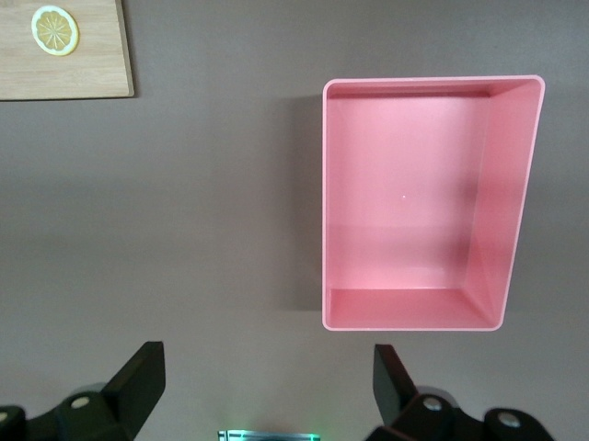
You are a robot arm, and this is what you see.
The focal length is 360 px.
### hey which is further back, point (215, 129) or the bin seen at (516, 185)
point (215, 129)

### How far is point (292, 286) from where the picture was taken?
57.6 cm

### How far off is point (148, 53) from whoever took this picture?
48.1 cm

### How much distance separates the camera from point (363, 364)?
61.5 cm

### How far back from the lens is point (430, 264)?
55.4 cm

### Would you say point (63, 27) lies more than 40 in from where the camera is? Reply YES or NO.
NO

